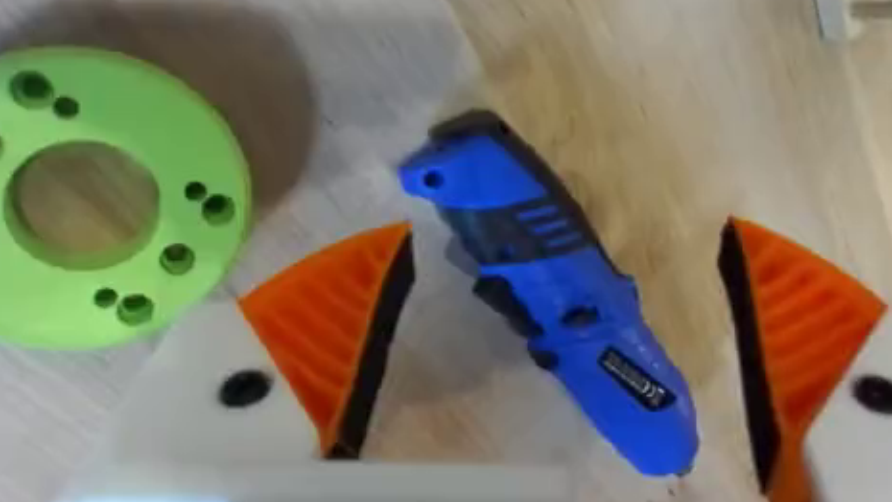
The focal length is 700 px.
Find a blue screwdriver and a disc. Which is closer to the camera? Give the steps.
Blue screwdriver: at (555, 320), depth ≈ 26.3 cm
Disc: at (77, 190), depth ≈ 21.4 cm
Comparison: 21.4 < 26.3
Answer: disc
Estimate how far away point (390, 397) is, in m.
0.287
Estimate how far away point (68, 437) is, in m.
0.228
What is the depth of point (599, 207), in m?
0.321
